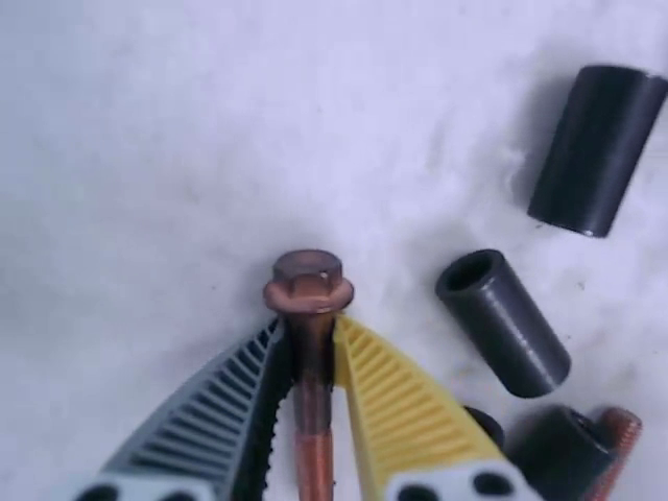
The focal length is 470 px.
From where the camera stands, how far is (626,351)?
131mm

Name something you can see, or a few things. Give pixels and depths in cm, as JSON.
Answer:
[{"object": "copper bolt", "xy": [309, 287], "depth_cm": 10.6}]

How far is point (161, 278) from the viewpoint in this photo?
0.394 feet

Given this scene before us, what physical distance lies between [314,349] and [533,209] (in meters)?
0.063

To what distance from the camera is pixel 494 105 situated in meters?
0.111

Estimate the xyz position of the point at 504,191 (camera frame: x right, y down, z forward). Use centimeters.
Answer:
(4.2, -1.5, 11.8)

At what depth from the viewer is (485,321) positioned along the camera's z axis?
0.112 meters

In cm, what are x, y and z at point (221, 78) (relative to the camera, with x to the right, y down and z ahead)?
(-2.6, -4.0, 10.9)

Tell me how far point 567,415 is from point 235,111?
0.382ft

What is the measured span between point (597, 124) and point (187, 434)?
105 mm

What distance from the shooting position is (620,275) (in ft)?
0.410

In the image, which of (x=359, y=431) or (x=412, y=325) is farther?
(x=412, y=325)

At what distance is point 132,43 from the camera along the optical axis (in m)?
0.107

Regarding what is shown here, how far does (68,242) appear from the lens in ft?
0.387

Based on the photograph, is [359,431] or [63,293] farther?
[63,293]

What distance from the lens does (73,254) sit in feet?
0.390

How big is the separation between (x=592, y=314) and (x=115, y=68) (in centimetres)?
13.5

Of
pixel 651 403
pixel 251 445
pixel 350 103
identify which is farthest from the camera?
pixel 651 403
